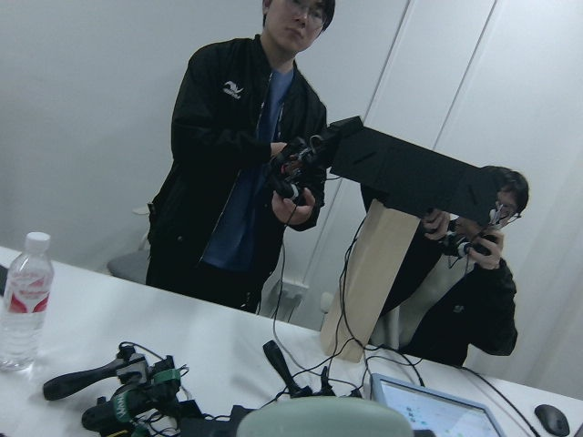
<question>How far away does the surface at (x=300, y=347) sit from the point where this was shot?</question>
<answer>1.056 m</answer>
<question>How far away does the surface at (x=479, y=231) sit from the point where this was shot?</question>
<answer>1.052 m</answer>
<question>How far away does the surface at (x=125, y=389) sit from the point where this was shot?</question>
<answer>0.625 m</answer>
<question>How far away does the surface at (x=468, y=389) sit from the point where this was shot?</question>
<answer>1.131 m</answer>
